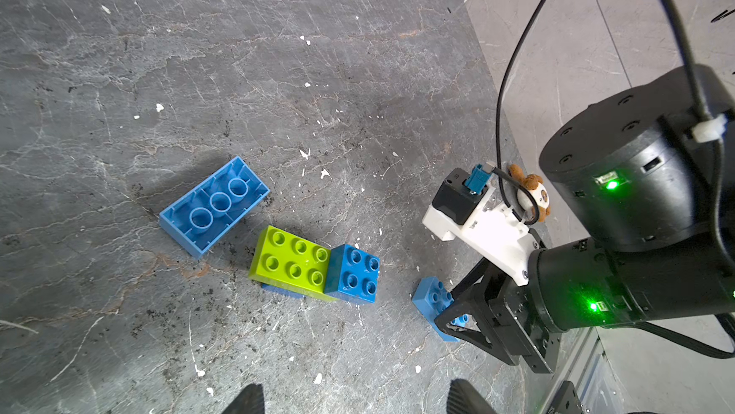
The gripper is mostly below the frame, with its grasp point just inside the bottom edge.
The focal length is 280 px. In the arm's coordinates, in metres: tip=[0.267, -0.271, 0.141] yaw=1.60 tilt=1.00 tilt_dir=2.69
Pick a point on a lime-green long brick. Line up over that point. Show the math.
Lime-green long brick: at (290, 259)
Spot straight below the gripper: (247, 380)
Offset right in the image ≈ 0.007 m
Offset up in the image ≈ 0.070 m
Image right, in the arm's axes = (cos(yaw), sin(yaw)) = (cos(1.60), sin(1.60)) = (-0.029, 1.000)
Image up, in the arm's axes = (-sin(yaw), cos(yaw)) = (-1.000, -0.029)
Move = offset right * image right + offset up * image up = 0.007 * (-0.029, 1.000) + 0.070 * (-1.000, -0.029) = (-0.070, 0.005) m
New position = tip + move = (0.267, -0.271) + (-0.070, 0.005) = (0.197, -0.266) m
Length of the move = sqrt((-0.070)^2 + 0.005^2) = 0.070 m
Lined up to begin with (within 0.02 m)? 0.070 >= 0.02, so no
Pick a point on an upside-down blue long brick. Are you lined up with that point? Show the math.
Upside-down blue long brick: at (213, 205)
Spot straight below the gripper: (247, 380)
Offset right in the image ≈ -0.042 m
Offset up in the image ≈ 0.100 m
Image right, in the arm's axes = (cos(yaw), sin(yaw)) = (cos(1.60), sin(1.60)) = (-0.029, 1.000)
Image up, in the arm's axes = (-sin(yaw), cos(yaw)) = (-1.000, -0.029)
Move = offset right * image right + offset up * image up = -0.042 * (-0.029, 1.000) + 0.100 * (-1.000, -0.029) = (-0.099, -0.045) m
New position = tip + move = (0.267, -0.271) + (-0.099, -0.045) = (0.168, -0.316) m
Length of the move = sqrt((-0.099)^2 + (-0.045)^2) = 0.109 m
Lined up (within 0.02 m)? 0.109 >= 0.02, so no
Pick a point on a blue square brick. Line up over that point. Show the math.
Blue square brick: at (355, 272)
Spot straight below the gripper: (247, 380)
Offset right in the image ≈ 0.047 m
Offset up in the image ≈ 0.064 m
Image right, in the arm's axes = (cos(yaw), sin(yaw)) = (cos(1.60), sin(1.60)) = (-0.029, 1.000)
Image up, in the arm's axes = (-sin(yaw), cos(yaw)) = (-1.000, -0.029)
Move = offset right * image right + offset up * image up = 0.047 * (-0.029, 1.000) + 0.064 * (-1.000, -0.029) = (-0.065, 0.045) m
New position = tip + move = (0.267, -0.271) + (-0.065, 0.045) = (0.202, -0.226) m
Length of the move = sqrt((-0.065)^2 + 0.045^2) = 0.079 m
Lined up to begin with (within 0.02 m)? 0.079 >= 0.02, so no
